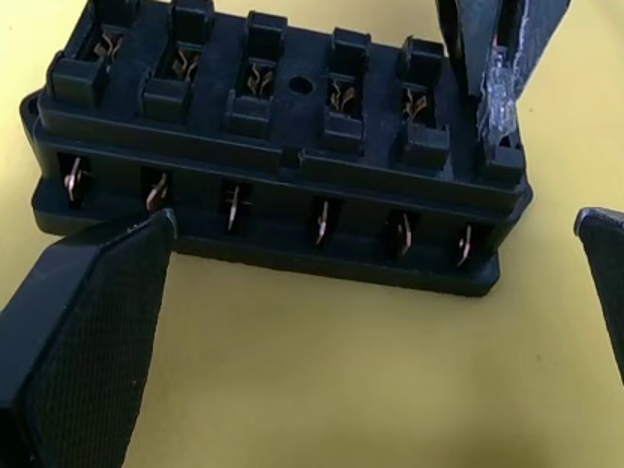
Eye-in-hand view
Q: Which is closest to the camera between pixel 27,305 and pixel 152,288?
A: pixel 27,305
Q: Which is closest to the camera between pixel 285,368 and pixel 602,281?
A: pixel 602,281
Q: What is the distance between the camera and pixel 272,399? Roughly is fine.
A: 5 inches
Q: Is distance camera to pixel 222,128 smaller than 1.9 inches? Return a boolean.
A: false
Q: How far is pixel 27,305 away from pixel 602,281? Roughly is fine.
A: 3 inches
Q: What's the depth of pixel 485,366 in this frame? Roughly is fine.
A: 5 inches
